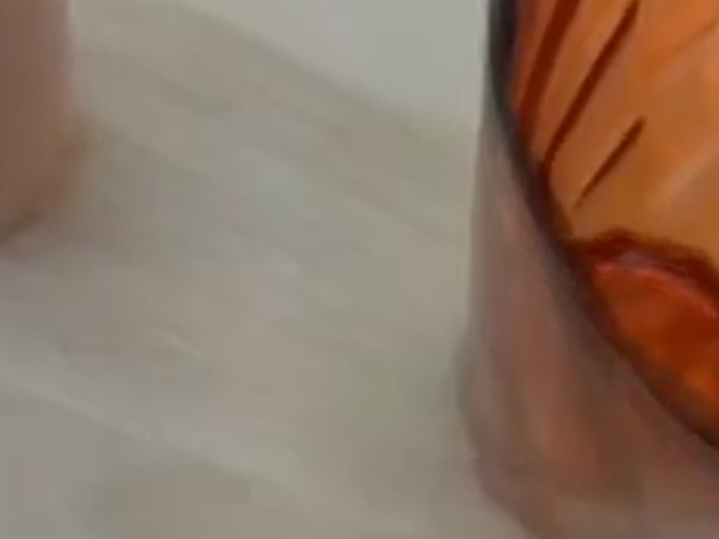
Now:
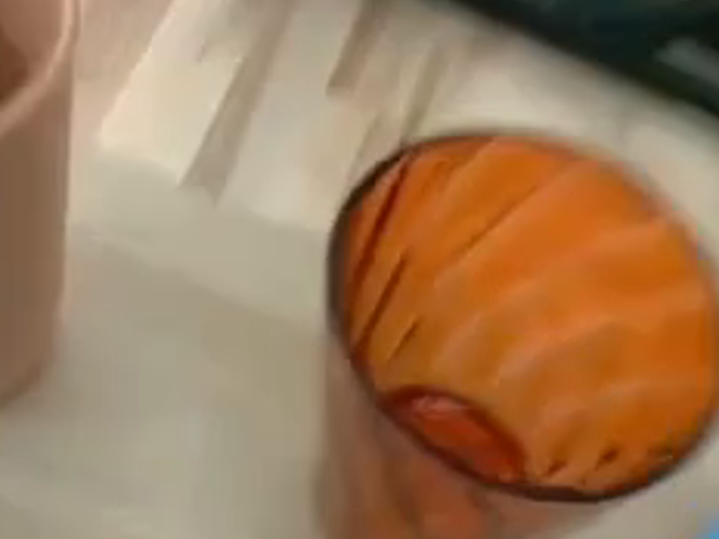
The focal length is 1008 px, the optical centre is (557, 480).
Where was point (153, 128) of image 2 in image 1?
out of view
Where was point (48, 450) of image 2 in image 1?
[69, 314]
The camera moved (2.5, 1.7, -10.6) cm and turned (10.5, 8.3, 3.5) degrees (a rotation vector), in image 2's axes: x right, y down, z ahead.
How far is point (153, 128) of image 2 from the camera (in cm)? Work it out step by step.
Match in image 1: out of view, so can't triangulate
Estimated depth: about 49.1 cm
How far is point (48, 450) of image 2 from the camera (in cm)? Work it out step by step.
Match in image 1: (69, 314)
Lens distortion: small
Corrected for the turn = (69, 314) rotated by (-10.5, -8.3, -3.5) degrees = (-124, 531)
Parallax in x = -124 - 48 = -172 px
Pixels from centre = -124 - 557 = -681 px
Depth = (focal length * move right - pixels from centre * move ahead) / parallax = (1008 * 2.5 - (-681) * (-10.6)) / (-172) = (2520 - 7218.6) / (-172) = -4698.6 / (-172) = 27.3 cm
